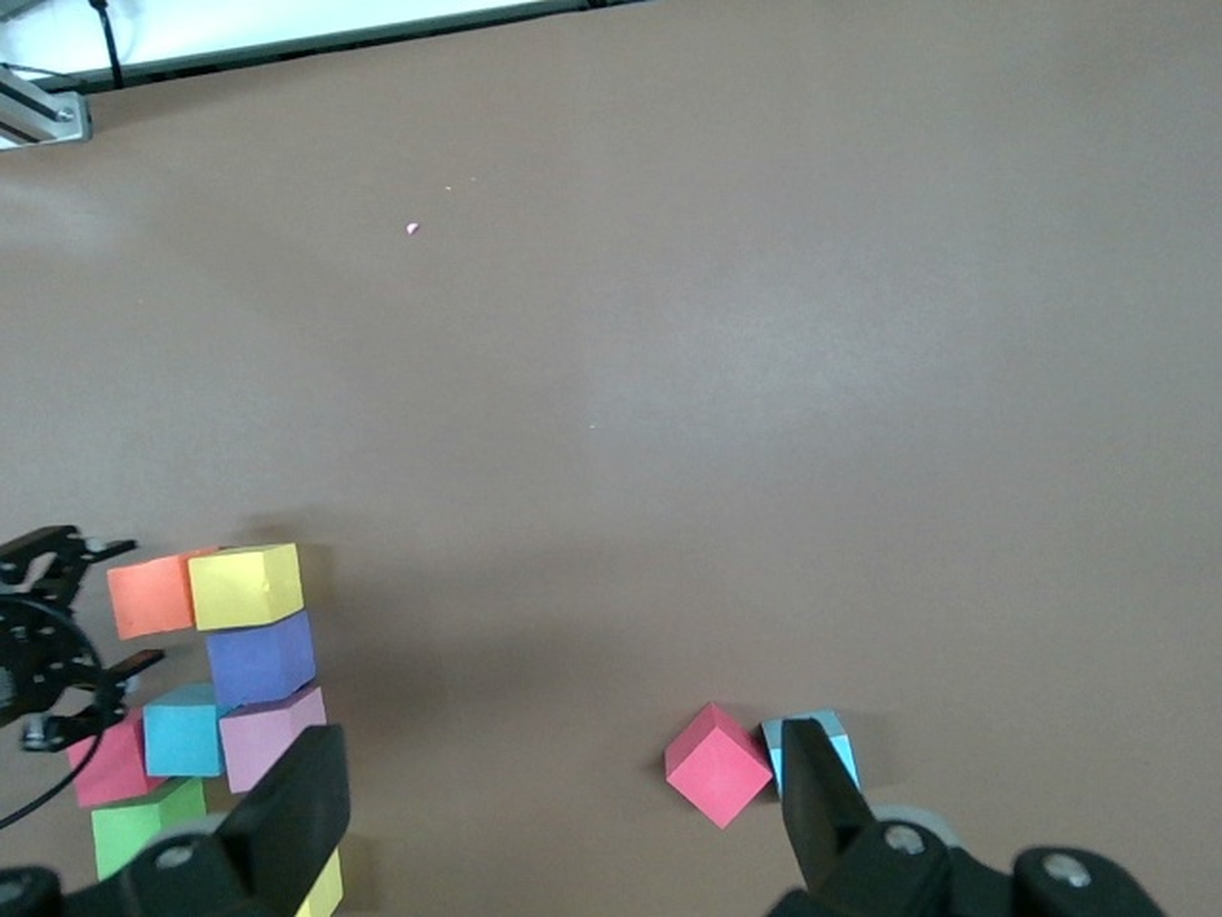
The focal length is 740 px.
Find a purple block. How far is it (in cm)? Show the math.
Location: (260, 663)
Edge pixels: (257, 626), (269, 700)
Apparent size = √((269 − 257)² + (700 − 626)²) = 75 px
True size ≈ 6.0 cm
Depth = focal length × true size / apparent size = 740 × 6.0 / 75 = 59.2 cm
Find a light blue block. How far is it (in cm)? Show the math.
Location: (184, 717)
Edge pixels: (187, 684), (187, 776)
Apparent size = 776 − 684 = 92 px
True size ≈ 7.5 cm
Depth = focal length × true size / apparent size = 740 × 7.5 / 92 = 60.3 cm
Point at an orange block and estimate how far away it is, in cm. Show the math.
Location: (149, 593)
Edge pixels: (161, 559), (176, 628)
Apparent size = √((176 − 161)² + (628 − 559)²) = 71 px
True size ≈ 5.7 cm
Depth = focal length × true size / apparent size = 740 × 5.7 / 71 = 59.4 cm
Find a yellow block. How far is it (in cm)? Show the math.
Location: (243, 587)
Edge pixels: (243, 549), (249, 625)
Apparent size = √((249 − 243)² + (625 − 549)²) = 76 px
True size ≈ 6.1 cm
Depth = focal length × true size / apparent size = 740 × 6.1 / 76 = 59.4 cm
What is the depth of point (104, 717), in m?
0.568
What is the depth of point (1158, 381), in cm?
60.0
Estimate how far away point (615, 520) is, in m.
0.629
